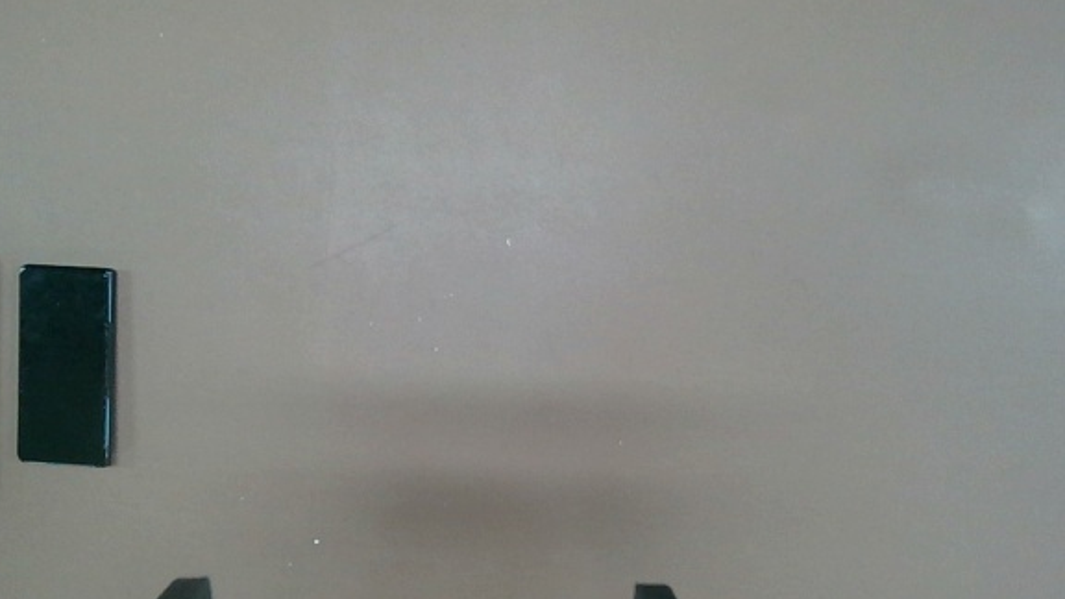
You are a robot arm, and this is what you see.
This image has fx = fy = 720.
Q: Is the black phone's width under 7 in?
A: Yes.
Q: How long does the black phone measure from end to end (inches)?
A: About 6.1 in.
